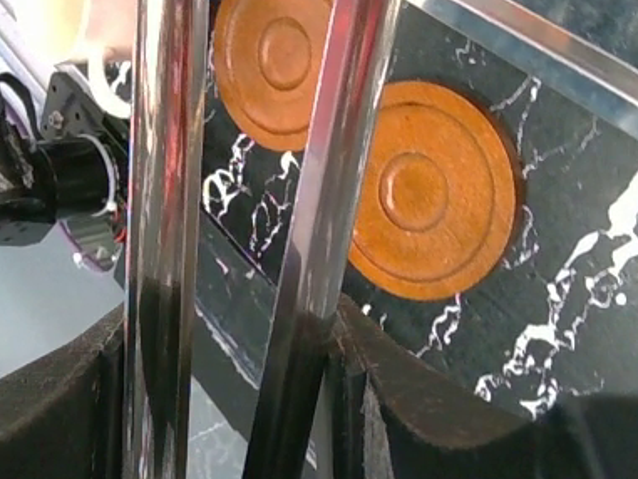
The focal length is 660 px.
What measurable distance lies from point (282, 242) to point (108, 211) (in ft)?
0.582

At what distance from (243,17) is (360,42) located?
303mm

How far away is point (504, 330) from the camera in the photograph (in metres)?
0.326

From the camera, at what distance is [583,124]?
0.283m

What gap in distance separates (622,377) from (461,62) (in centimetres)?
15.7

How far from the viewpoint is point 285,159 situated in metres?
0.394

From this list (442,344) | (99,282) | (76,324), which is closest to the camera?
(442,344)

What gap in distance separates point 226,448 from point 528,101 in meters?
0.334

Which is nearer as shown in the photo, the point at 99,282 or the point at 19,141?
the point at 19,141

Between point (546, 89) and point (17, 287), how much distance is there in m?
0.584

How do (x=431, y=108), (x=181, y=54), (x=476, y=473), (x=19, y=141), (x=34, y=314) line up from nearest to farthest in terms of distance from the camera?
(x=476, y=473), (x=181, y=54), (x=431, y=108), (x=19, y=141), (x=34, y=314)

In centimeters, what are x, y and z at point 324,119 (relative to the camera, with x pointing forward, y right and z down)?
(10.0, 0.1, -1.8)

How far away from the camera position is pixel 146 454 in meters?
0.107

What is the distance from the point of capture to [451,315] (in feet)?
1.125

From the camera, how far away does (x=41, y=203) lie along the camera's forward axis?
1.417ft

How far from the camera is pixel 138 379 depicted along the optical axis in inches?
4.12

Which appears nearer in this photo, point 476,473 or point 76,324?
point 476,473

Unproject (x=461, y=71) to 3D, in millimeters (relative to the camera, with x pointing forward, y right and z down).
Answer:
(312, 66, -79)

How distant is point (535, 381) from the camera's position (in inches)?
12.66

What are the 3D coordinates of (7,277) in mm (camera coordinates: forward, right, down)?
(690, -338, 41)

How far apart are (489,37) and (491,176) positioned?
61 mm

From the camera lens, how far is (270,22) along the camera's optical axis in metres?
0.368
